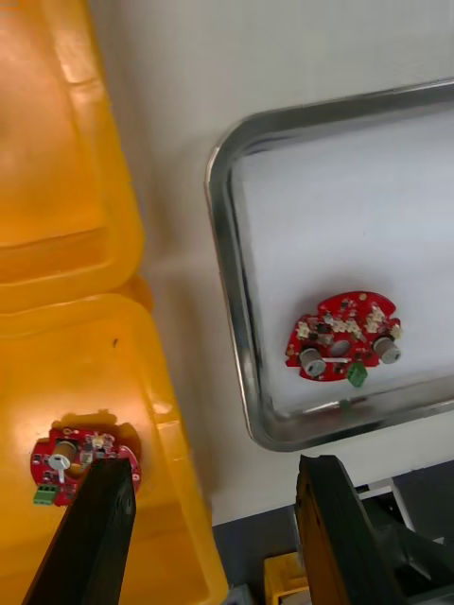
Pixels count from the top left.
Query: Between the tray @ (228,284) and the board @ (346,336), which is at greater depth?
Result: board
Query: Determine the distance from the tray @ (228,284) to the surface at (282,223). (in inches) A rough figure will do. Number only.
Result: 2
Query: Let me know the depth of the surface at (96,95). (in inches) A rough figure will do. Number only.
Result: 6
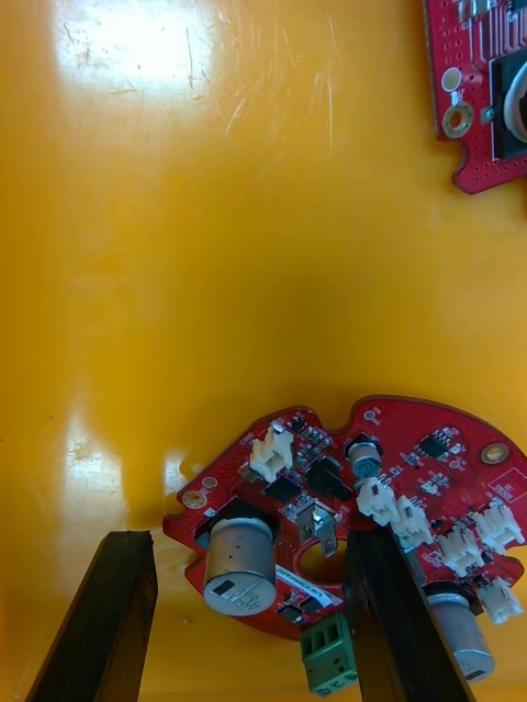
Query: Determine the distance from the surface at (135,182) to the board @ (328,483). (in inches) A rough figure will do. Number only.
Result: 3
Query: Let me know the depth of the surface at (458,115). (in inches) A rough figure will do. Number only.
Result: 3
